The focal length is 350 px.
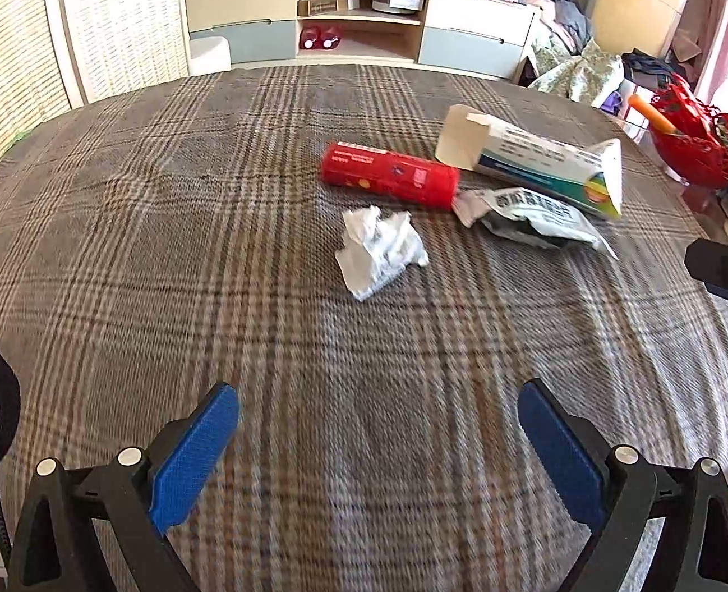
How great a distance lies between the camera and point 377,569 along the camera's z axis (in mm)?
114

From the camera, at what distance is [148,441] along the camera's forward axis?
0.135 meters

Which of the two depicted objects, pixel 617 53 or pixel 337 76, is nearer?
pixel 337 76

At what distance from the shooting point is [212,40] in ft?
3.028

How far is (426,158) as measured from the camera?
26.7 cm

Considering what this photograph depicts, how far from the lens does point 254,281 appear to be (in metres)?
0.190

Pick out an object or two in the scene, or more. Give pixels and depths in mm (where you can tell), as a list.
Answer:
- crumpled white paper (380, 252): 169 mm
- red tube (390, 176): 216 mm
- flattened white carton (537, 161): 219 mm
- red basket (703, 141)
- plaid tablecloth (212, 206): 219 mm
- TV cabinet (358, 21): 1158 mm

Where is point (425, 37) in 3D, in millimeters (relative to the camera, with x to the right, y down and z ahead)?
(237, -1037, 1093)

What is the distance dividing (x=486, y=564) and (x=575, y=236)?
19.6 cm

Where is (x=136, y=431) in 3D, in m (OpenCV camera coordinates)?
(-0.115, 0.068, 0.137)

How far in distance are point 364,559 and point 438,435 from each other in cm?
6.8

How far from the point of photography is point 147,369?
0.509ft

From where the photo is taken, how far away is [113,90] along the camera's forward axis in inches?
19.59

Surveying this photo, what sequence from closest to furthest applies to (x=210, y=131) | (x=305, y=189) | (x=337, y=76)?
(x=305, y=189), (x=210, y=131), (x=337, y=76)

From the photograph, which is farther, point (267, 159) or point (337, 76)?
point (337, 76)

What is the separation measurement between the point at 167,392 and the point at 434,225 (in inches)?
7.47

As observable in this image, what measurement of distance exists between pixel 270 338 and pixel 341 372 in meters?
0.041

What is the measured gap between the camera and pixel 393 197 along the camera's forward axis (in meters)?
0.235
